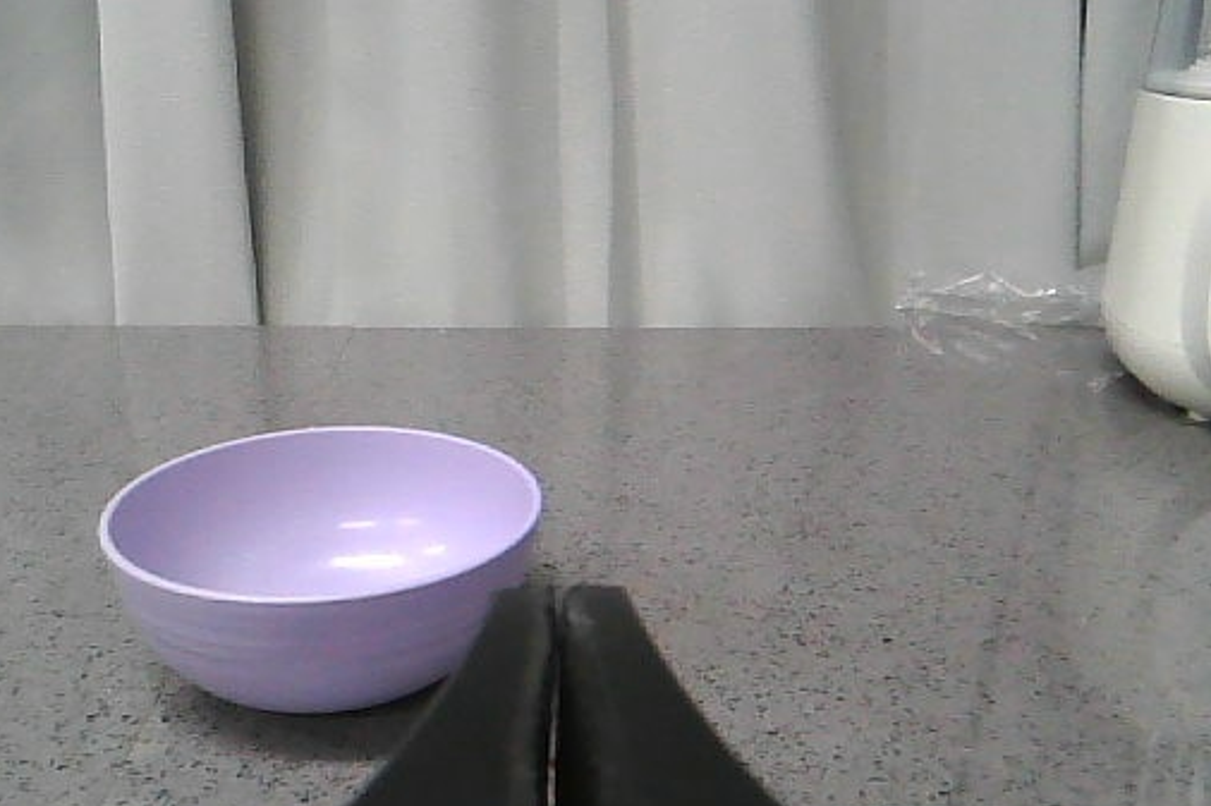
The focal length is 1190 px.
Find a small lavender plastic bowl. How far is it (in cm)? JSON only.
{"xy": [309, 570], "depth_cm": 41.4}
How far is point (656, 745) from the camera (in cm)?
8.6
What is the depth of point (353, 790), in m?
0.328
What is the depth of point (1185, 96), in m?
0.596
